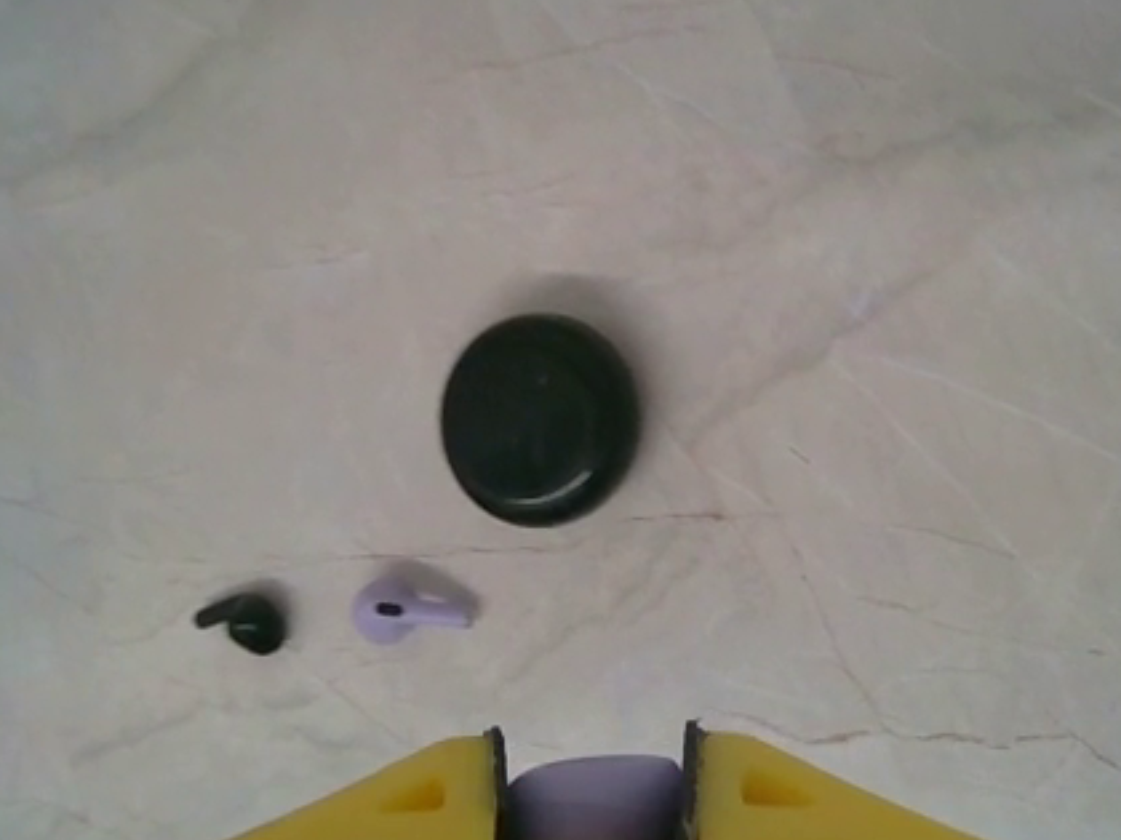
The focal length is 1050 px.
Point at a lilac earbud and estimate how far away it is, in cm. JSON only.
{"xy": [385, 612], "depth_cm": 26.3}
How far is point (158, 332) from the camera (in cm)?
31.3
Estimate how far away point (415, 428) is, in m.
0.272
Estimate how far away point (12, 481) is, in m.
0.344
